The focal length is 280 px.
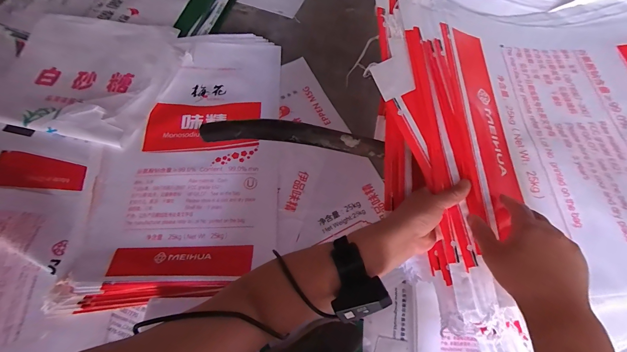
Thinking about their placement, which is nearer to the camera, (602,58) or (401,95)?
(401,95)

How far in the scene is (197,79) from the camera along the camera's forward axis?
986 millimetres

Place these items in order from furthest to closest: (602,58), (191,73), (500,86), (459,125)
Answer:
(191,73) > (602,58) > (500,86) > (459,125)

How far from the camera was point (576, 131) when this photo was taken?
18.93 inches

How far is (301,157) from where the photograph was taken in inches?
34.64

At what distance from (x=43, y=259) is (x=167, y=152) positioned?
0.423 metres

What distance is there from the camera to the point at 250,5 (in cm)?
119.0

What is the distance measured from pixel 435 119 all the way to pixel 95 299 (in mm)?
887

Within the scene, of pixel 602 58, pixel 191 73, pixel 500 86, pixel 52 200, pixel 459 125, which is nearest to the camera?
pixel 459 125

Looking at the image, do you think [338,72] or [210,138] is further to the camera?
[338,72]

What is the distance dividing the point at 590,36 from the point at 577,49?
0.173ft

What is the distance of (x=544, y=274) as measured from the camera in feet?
0.920

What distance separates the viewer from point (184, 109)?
94.9 cm

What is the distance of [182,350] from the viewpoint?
0.273m

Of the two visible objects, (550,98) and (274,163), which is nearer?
(550,98)

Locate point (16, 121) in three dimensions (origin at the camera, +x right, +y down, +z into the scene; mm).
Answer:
(-953, -174, 884)

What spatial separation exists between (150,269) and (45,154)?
1.806 ft

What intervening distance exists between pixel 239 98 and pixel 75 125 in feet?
1.688

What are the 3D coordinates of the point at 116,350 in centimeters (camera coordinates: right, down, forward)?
(-17.0, 15.0, 23.8)

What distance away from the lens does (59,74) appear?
1000 millimetres

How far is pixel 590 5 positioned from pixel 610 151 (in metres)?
0.366

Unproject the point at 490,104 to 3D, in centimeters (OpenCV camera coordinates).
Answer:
(30.0, -12.2, 46.7)

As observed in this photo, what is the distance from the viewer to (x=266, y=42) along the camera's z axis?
1076 millimetres
